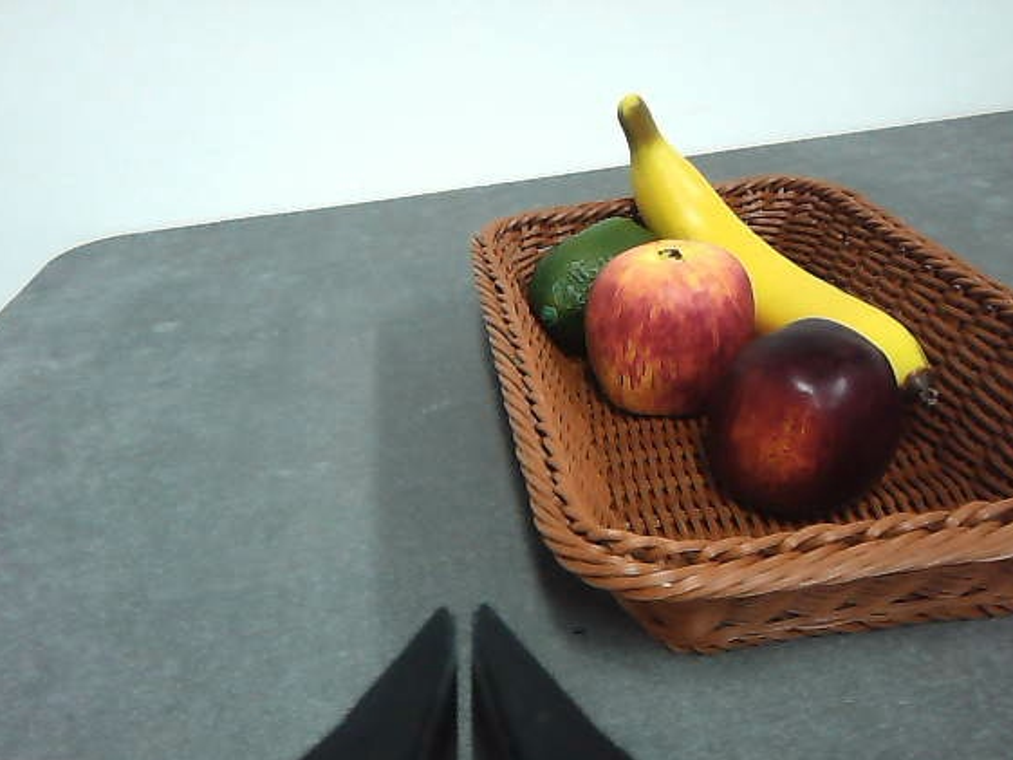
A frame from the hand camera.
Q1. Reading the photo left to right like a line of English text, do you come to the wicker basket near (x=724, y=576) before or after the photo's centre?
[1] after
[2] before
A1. [1] after

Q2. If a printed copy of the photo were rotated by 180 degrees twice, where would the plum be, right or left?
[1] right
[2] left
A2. [1] right

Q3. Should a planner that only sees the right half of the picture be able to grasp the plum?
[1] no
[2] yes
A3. [2] yes

